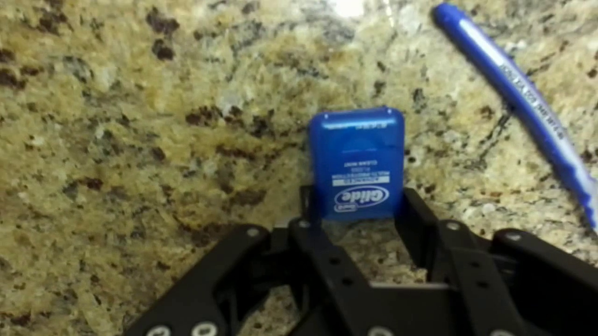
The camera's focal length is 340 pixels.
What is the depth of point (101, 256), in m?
0.185
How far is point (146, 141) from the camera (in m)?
0.164
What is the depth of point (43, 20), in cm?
14.6
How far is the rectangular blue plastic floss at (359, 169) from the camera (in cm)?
15.9
